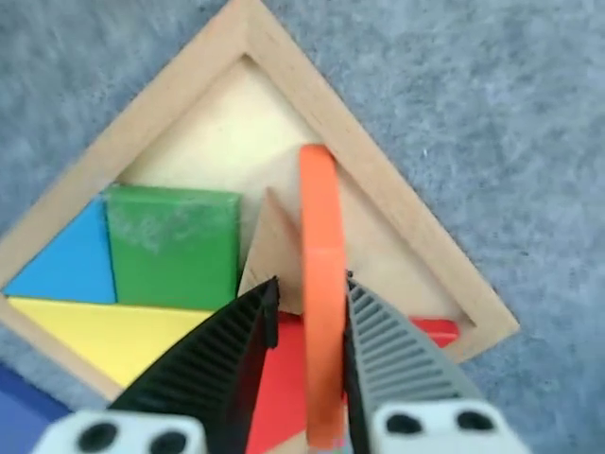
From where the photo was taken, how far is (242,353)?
0.097 meters

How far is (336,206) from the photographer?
0.099m

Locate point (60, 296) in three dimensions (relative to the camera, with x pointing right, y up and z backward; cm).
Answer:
(-7.2, -2.1, -12.8)

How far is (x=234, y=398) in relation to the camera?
0.290 feet

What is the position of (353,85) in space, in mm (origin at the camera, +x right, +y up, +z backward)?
(13, 36, -108)

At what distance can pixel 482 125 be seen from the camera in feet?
0.362

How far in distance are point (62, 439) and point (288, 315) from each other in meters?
0.067

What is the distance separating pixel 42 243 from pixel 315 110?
86mm

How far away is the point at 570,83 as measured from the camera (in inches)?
4.14

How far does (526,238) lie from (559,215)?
0.011 metres

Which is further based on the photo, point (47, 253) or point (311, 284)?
point (47, 253)

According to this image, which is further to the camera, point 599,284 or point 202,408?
point 599,284

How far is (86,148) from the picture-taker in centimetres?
11.9

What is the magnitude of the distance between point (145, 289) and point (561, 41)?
127mm

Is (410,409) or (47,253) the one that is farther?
(47,253)

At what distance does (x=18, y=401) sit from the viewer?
0.483ft

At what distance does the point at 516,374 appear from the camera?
0.143m
